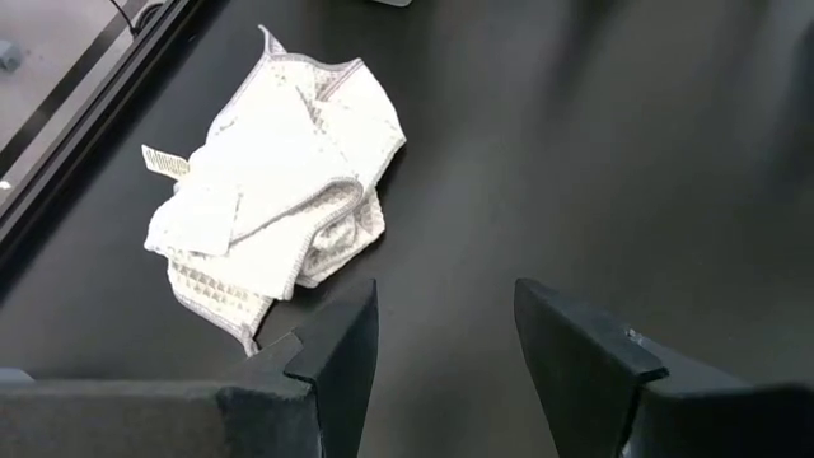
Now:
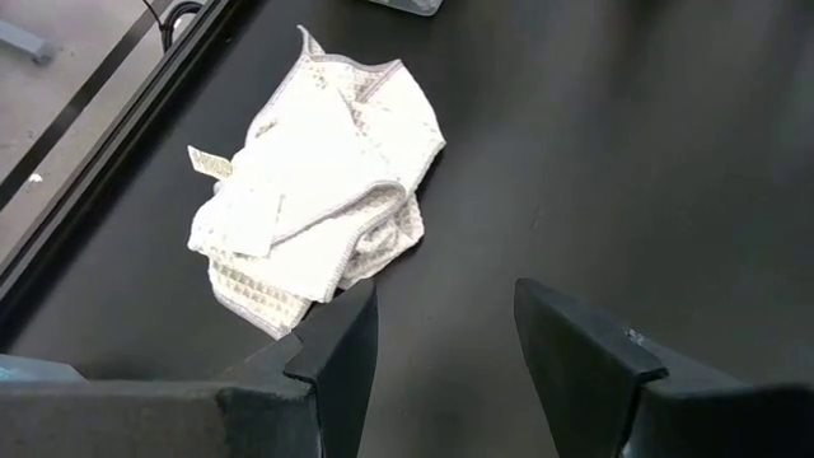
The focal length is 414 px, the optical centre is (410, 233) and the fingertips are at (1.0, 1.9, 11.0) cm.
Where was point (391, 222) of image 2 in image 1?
[349, 218]
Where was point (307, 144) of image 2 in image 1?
[265, 142]
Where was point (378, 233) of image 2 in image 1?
[335, 229]
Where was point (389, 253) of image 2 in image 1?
[349, 250]
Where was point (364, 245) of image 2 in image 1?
[320, 241]
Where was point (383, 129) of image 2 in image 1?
[342, 126]
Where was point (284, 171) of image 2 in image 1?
[241, 169]
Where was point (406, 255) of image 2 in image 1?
[368, 251]
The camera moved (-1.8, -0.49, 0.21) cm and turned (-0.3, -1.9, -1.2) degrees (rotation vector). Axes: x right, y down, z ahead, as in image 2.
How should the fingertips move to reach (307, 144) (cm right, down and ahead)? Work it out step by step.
Same point in image 1: (265, 142)
Lens distortion: small
With the camera's turn undone = (265, 142) rotated by (0.3, 1.9, 1.2) degrees = (282, 138)
Shift in x = 282 - 307 = -25 px
Pixels from centre = 282 - 410 = -128 px
Depth = (focal length * move right - pixels from centre * move ahead) / shift = (414 * (-1.8) - (-128) * 0.21) / (-25) = (-745.2 - (-26.88)) / (-25) = -718.32 / (-25) = 28.7 cm
Right of the camera = (x - centre x) * depth / focal length = (307 - 410) * 28.7 / 414 = -7.1 cm
Down from the camera = (y - centre y) * depth / focal length = (144 - 233) * 28.7 / 414 = -6.2 cm
Offset = (right, down, depth) - fingertips = (-7.1, -6.2, 28.7) - (1.0, 1.9, 11.0) = (-8.1, -8.1, 17.7) cm
Would closing now pinch that exact spot? no
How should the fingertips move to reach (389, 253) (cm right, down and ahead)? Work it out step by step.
Same point in image 1: (349, 250)
Lens distortion: small
With the camera's turn undone = (349, 250) rotated by (0.3, 1.9, 1.2) degrees = (363, 247)
Shift in x = 363 - 389 = -26 px
Pixels from centre = 363 - 410 = -47 px
Depth = (focal length * move right - pixels from centre * move ahead) / shift = (414 * (-1.8) - (-47) * 0.21) / (-26) = (-745.2 - (-9.87)) / (-26) = -735.33 / (-26) = 28.3 cm
Right of the camera = (x - centre x) * depth / focal length = (389 - 410) * 28.3 / 414 = -1.4 cm
Down from the camera = (y - centre y) * depth / focal length = (253 - 233) * 28.3 / 414 = 1.4 cm
Offset = (right, down, depth) - fingertips = (-1.4, 1.4, 28.3) - (1.0, 1.9, 11.0) = (-2.4, -0.5, 17.3) cm
Would closing now pinch that exact spot? no
